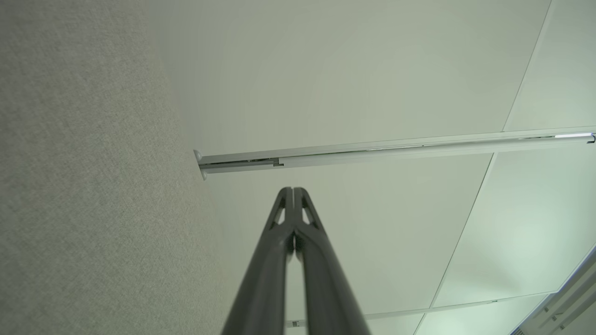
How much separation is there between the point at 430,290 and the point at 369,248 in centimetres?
50.6

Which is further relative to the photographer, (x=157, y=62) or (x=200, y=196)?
(x=200, y=196)

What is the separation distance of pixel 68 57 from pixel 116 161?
0.279ft

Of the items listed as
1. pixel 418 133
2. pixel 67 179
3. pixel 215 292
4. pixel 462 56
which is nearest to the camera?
pixel 67 179

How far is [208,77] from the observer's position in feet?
2.038

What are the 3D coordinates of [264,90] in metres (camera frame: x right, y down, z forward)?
(-0.097, -0.250, 0.649)

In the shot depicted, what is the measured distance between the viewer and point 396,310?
126.3cm

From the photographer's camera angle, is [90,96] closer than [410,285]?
Yes

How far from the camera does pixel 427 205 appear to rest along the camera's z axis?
89.9 cm

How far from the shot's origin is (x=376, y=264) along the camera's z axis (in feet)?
3.471

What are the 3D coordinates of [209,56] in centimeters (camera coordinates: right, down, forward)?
(-23.5, -32.1, 59.5)

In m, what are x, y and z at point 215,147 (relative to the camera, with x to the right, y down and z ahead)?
(-0.266, -0.098, 0.729)

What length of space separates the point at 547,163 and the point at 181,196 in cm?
121.3

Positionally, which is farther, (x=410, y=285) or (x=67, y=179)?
(x=410, y=285)

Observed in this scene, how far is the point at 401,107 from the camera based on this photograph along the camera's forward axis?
69.8 cm

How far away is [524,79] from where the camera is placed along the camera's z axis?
0.665 meters

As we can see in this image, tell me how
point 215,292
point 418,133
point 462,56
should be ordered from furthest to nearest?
point 418,133 → point 462,56 → point 215,292

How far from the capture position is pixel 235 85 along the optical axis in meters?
0.637

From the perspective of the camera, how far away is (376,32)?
59.0cm

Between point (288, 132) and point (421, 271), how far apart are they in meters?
0.945

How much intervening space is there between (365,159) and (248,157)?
15.43 inches

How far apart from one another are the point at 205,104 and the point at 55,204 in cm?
57.8

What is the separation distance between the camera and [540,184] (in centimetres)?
87.2
